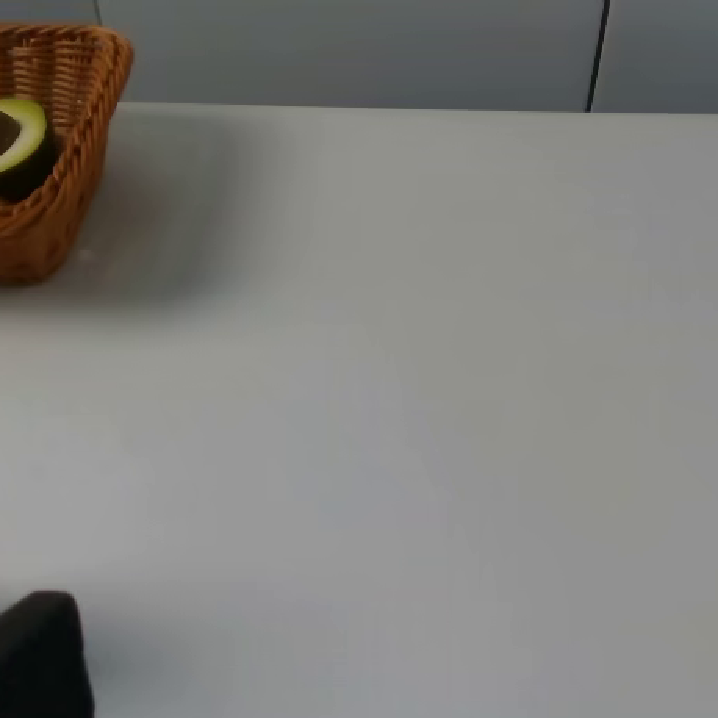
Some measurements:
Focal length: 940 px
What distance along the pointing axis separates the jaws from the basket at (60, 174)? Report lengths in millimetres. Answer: About 400 mm.
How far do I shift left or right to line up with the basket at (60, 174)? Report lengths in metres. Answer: Looks like 0.187 m left.
